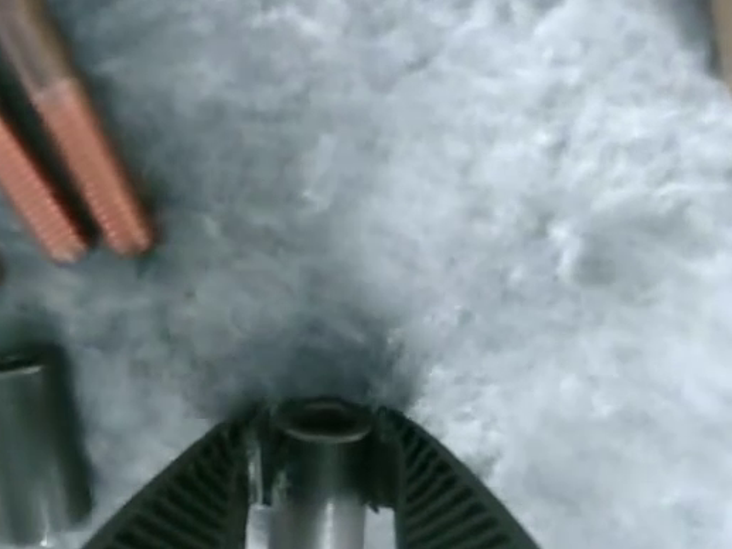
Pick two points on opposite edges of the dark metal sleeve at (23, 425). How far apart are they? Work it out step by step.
Physical size ≈ 3.8 cm
Edges: (8, 356), (49, 539)
Size in pixels = √((49 - 8)² + (539 - 356)²) = 188 px
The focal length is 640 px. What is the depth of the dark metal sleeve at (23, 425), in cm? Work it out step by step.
Distance = focal length · physical size / size in pixels = 640 · 3.8 / 188 = 12.9 cm
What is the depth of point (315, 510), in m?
0.109
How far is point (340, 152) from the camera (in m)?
0.115
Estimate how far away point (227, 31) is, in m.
0.111
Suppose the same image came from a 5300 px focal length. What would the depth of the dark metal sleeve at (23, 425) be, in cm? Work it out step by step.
Distance = focal length · physical size / size in pixels = 5300 · 3.8 / 188 = 107.1 cm
